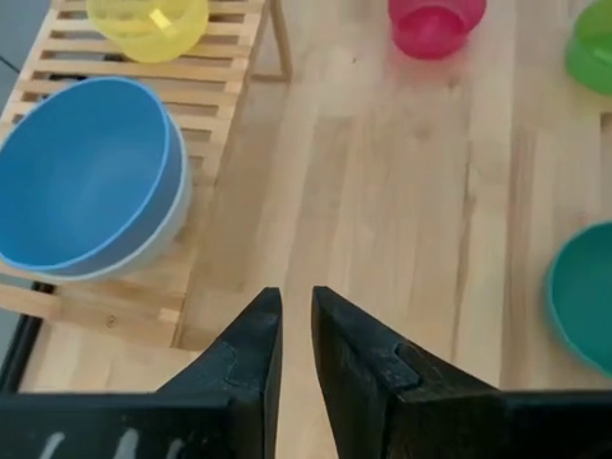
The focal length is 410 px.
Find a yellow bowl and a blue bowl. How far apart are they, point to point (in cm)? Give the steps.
Yellow bowl: pixel (129, 24), depth ≈ 40.9 cm
Blue bowl: pixel (82, 185), depth ≈ 33.6 cm
Offset across the image ≈ 16.9 cm
Depth offset = 40.9 - 33.6 = 7.3 cm
Straight-line distance = √(offset across the image² + depth offset²) = √(16.9² + 7.3²) = 18.4 cm
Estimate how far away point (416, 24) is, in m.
0.567
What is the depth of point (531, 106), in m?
0.501
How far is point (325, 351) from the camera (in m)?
0.091
